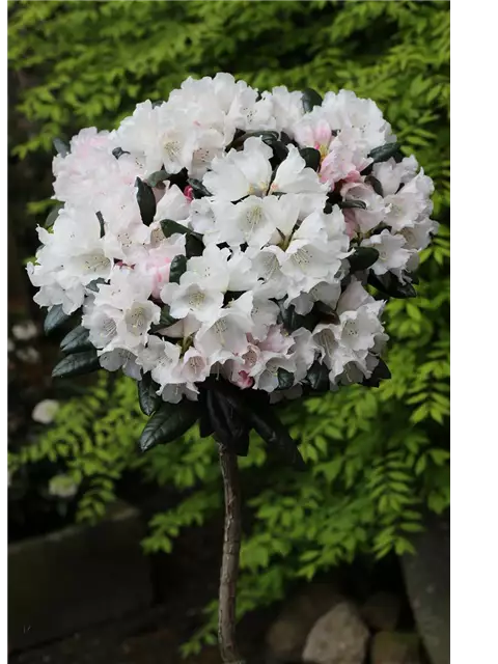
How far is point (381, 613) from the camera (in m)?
1.747
